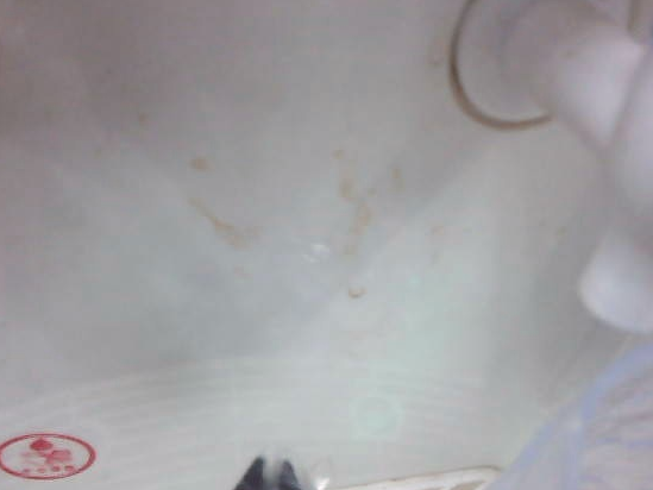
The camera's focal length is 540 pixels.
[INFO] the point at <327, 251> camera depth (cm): 11.5
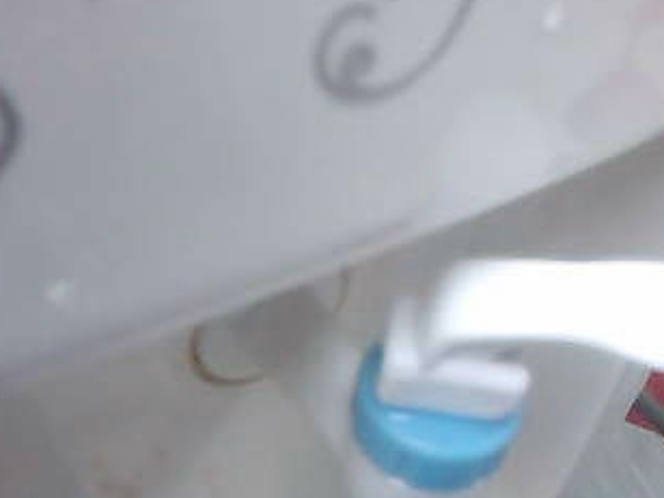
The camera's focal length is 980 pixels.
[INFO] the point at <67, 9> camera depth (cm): 6.6
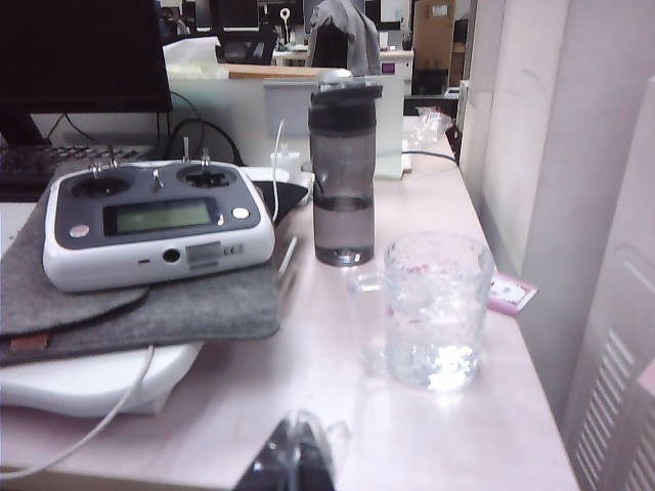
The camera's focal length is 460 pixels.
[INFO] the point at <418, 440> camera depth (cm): 30.9
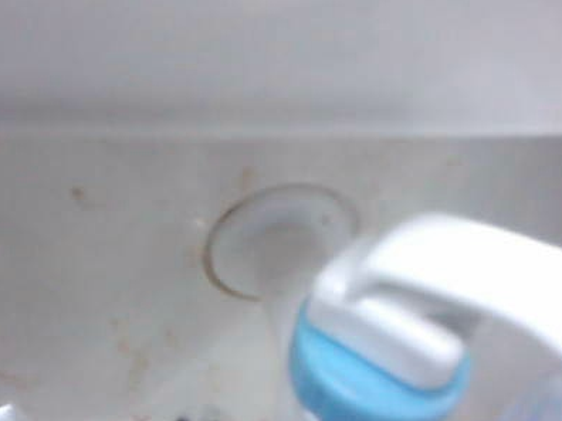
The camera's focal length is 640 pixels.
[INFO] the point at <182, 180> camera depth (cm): 11.6
